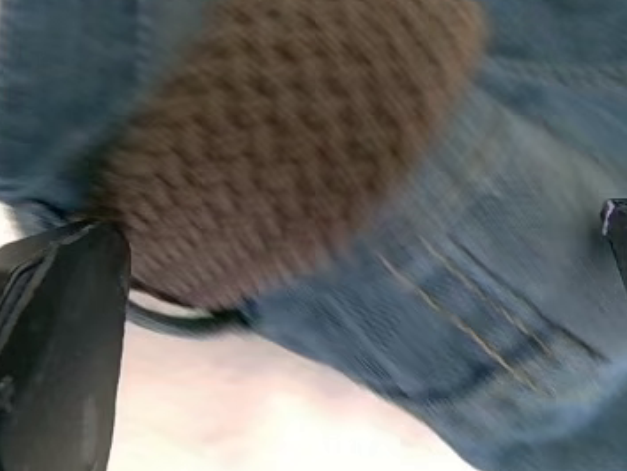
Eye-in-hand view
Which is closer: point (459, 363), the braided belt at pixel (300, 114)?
The braided belt at pixel (300, 114).
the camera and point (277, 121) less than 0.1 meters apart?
Yes.
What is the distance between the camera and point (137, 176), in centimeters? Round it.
About 9 centimeters.
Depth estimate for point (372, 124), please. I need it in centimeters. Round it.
About 8 centimeters.
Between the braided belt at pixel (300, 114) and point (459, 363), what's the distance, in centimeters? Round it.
About 6 centimeters.
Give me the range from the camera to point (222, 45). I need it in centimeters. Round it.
About 8 centimeters.
